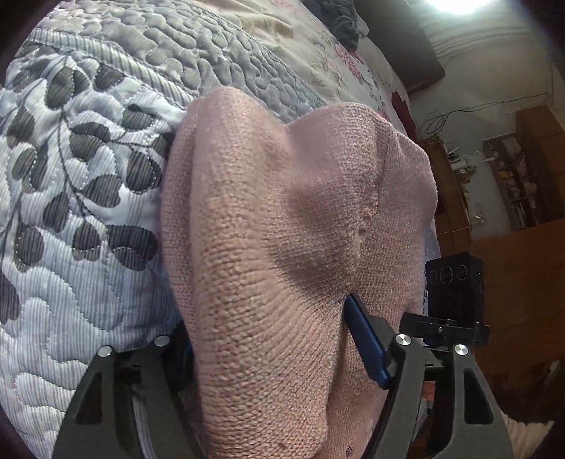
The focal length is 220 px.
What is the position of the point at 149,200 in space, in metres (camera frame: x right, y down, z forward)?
(-0.063, -0.019, 0.088)

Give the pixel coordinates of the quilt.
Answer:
(71, 212)

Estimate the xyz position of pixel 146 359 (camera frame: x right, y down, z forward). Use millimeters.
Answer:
(-52, 46, 62)

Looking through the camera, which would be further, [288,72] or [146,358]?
[288,72]

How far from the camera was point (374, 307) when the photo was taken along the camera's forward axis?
0.121 metres

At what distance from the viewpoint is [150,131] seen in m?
0.090

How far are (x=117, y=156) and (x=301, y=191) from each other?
0.092 m

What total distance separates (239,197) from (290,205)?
2.7 centimetres

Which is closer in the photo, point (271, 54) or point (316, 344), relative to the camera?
point (316, 344)

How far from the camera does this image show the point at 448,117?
1.398 meters

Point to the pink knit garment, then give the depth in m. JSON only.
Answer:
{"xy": [283, 247], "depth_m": 0.087}

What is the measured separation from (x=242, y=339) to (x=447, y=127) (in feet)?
8.281

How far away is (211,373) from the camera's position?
60 mm

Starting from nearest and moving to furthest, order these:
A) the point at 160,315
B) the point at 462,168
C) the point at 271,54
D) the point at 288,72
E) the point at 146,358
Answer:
the point at 146,358, the point at 160,315, the point at 271,54, the point at 288,72, the point at 462,168

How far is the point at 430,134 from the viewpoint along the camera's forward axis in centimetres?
165.8

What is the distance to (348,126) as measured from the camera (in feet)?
0.353

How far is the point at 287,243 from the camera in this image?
89 mm

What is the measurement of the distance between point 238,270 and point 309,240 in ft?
0.124

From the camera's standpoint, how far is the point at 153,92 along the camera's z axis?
9.0 centimetres
